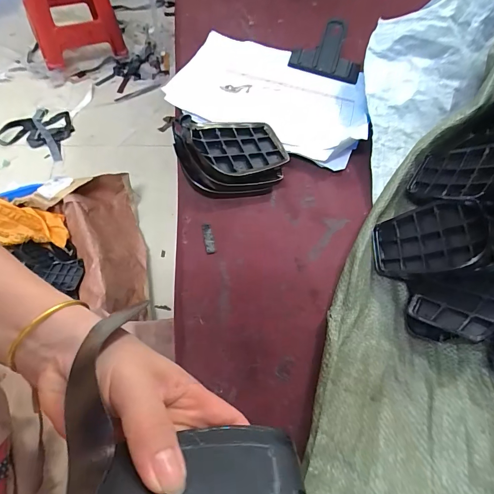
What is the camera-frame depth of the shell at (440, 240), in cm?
35.8
